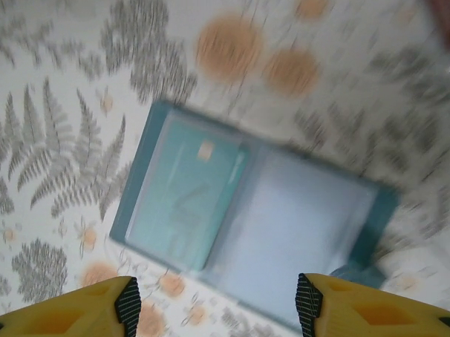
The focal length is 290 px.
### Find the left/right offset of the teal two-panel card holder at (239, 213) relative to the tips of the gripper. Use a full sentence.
The lateral shift required before the jaws line up with the teal two-panel card holder at (239, 213) is 1.5 cm to the right.

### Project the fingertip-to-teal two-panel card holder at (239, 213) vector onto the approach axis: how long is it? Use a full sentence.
Along where the gripper points, the separation between its tips and the teal two-panel card holder at (239, 213) is 8.3 cm.

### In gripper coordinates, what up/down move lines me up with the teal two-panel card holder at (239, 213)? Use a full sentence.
The gripper's vertical error to the teal two-panel card holder at (239, 213), expressed in its own frame, is 2.4 cm down.

